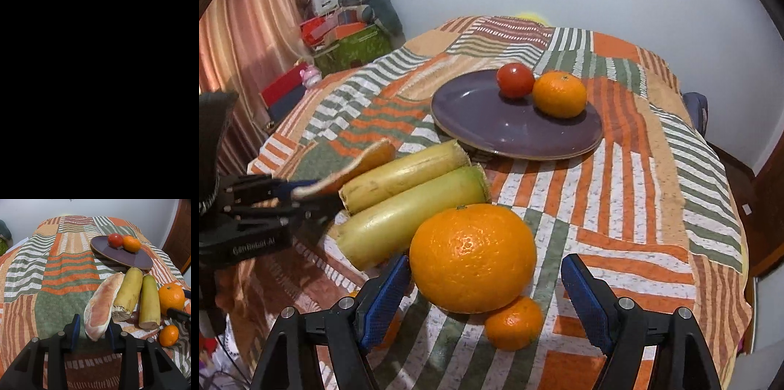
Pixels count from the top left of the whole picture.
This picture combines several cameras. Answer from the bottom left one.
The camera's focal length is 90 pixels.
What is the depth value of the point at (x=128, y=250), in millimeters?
248 mm
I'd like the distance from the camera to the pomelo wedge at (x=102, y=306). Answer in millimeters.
109 mm
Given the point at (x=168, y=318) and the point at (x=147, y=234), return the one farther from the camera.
the point at (x=147, y=234)
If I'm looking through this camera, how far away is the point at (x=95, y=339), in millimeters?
87 mm
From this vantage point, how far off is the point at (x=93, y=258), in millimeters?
199 mm
